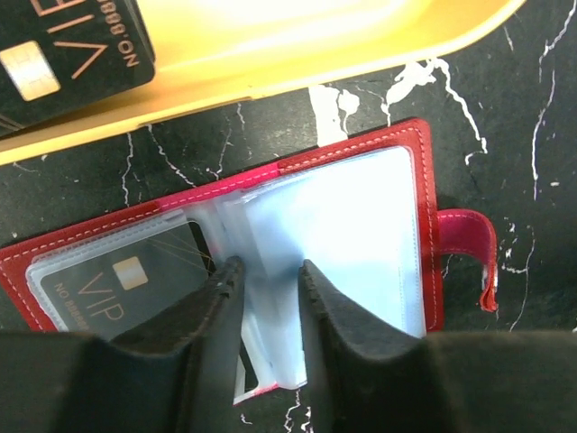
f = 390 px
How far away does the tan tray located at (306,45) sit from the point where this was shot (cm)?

Maybe 12.2 cm.

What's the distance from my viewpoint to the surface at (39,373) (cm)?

Its depth is about 3.1 cm.

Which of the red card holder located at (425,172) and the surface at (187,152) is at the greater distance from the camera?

That would be the red card holder located at (425,172).

